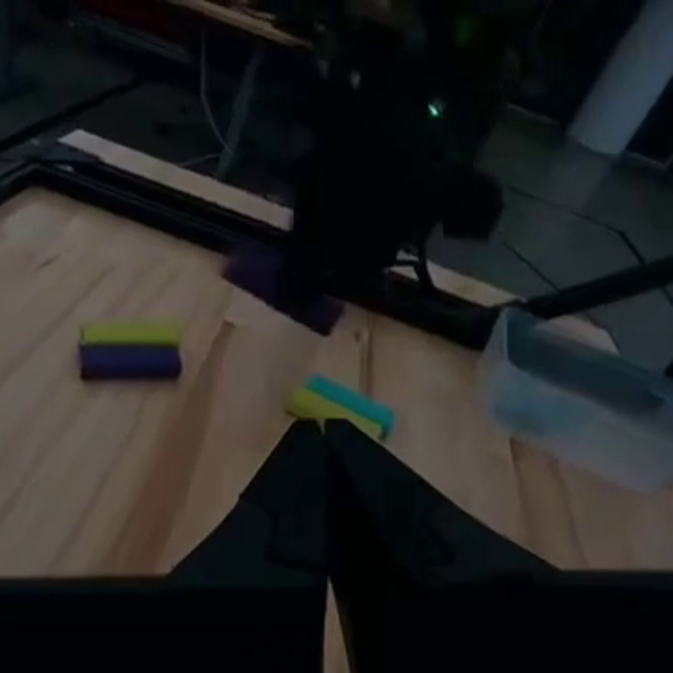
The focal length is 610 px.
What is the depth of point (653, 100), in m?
4.874
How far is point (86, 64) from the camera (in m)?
3.758
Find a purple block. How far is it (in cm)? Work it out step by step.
Location: (107, 361)
Endpoints: (81, 363), (180, 363)
Apparent span = 180 - 81 = 99 px
Physical span ~ 7.4 cm
Distance = focal length * physical span / apparent span = 610 * 7.4 / 99 = 45.6 cm
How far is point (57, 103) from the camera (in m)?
3.132
